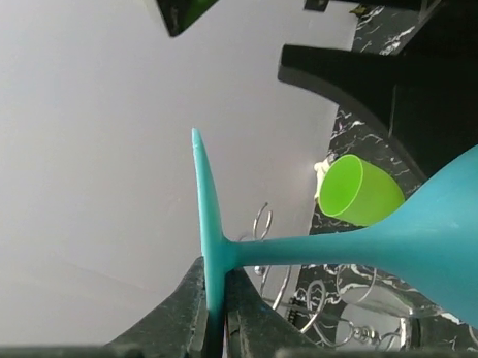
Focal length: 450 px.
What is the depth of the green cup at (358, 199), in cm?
53.6
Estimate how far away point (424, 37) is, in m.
0.171
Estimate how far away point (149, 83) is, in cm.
79.6
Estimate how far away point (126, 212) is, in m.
0.766
